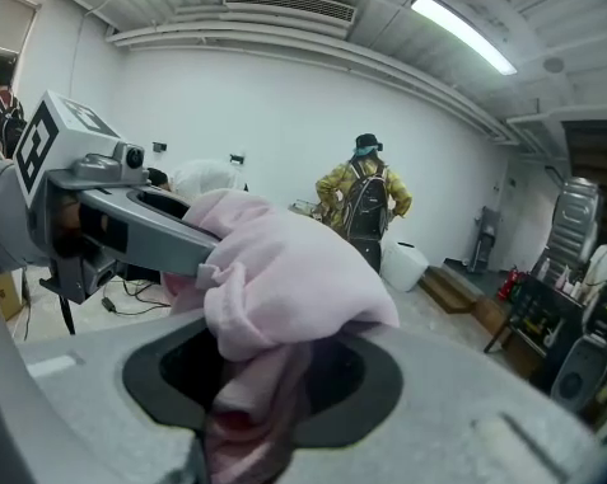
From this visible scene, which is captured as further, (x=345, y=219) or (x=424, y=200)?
(x=424, y=200)

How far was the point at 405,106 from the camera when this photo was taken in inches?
81.33

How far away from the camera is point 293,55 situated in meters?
1.660

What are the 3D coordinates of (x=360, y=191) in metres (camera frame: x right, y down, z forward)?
(0.398, -0.337, 1.285)

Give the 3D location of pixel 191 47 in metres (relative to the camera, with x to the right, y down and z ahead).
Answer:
(-1.329, -2.473, 1.417)

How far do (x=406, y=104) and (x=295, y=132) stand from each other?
1.552m

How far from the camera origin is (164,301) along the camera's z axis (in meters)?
1.181

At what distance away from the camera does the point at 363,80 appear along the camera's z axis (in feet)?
6.252

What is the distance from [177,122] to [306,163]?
70.73 inches

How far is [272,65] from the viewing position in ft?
5.666

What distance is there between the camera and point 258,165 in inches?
86.46

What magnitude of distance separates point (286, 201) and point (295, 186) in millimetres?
226

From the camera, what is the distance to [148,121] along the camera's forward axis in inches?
69.24

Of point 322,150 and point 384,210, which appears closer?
point 384,210

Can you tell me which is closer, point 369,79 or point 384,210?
point 384,210

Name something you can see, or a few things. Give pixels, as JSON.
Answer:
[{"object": "cloth", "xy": [283, 286]}]

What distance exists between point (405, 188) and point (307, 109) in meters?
1.519

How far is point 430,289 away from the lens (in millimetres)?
2518
